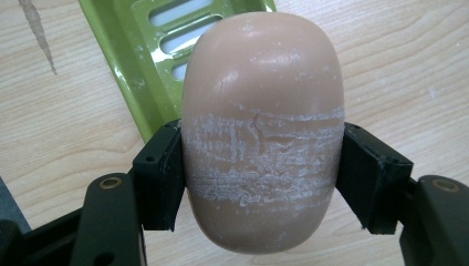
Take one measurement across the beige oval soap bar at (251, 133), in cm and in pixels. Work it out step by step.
Actual size: about 4.9 cm
Endpoints: (183, 133), (342, 133)
Size in the image = 342 - 183 = 159 px
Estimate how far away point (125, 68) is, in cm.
13.3
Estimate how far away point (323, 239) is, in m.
0.186
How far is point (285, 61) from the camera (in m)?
0.063
